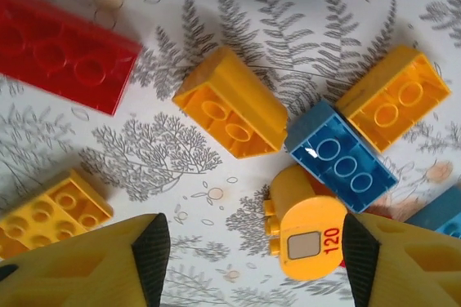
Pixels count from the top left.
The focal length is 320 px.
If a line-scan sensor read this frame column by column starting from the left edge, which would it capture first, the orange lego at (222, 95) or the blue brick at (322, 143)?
the orange lego

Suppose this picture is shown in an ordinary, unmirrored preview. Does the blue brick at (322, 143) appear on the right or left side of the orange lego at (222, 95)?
right

